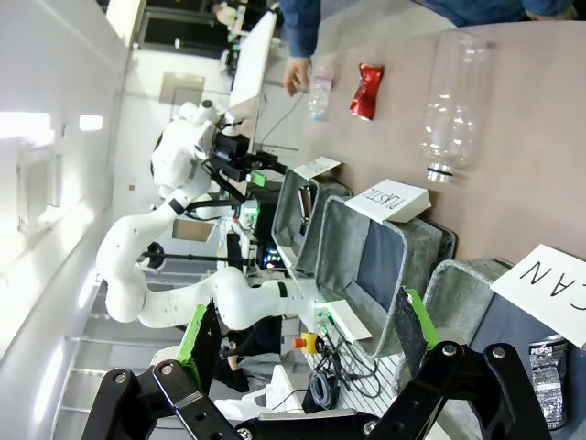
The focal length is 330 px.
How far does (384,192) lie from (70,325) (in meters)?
4.03

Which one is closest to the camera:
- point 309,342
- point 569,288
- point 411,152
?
point 569,288

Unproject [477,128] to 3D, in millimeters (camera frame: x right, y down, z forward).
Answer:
(279, -148, 438)

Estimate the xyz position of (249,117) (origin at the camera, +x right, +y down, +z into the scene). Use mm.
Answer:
(-275, -679, 2000)

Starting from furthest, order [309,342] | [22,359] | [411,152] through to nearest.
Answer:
1. [22,359]
2. [309,342]
3. [411,152]

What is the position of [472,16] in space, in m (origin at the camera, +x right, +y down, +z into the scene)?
(0.296, -0.346, 0.417)

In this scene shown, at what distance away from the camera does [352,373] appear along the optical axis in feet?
3.13

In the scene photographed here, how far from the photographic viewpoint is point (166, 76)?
521.3 cm

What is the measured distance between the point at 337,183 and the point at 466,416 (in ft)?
1.99

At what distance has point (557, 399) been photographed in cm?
24.0

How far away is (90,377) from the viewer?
2957mm

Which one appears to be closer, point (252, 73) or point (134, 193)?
point (252, 73)

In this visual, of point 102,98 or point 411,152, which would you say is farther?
point 102,98

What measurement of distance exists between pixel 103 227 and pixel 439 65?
5.38m

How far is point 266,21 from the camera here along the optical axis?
5.965 feet

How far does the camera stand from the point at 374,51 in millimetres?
715

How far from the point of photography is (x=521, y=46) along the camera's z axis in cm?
34.3

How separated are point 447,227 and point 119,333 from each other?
13.869ft

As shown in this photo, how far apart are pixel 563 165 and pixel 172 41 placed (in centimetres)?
631.5

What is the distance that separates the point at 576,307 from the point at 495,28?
1.363 ft

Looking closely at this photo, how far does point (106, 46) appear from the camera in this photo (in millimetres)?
3637

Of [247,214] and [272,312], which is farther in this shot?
[247,214]

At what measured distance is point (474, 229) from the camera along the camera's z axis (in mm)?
442
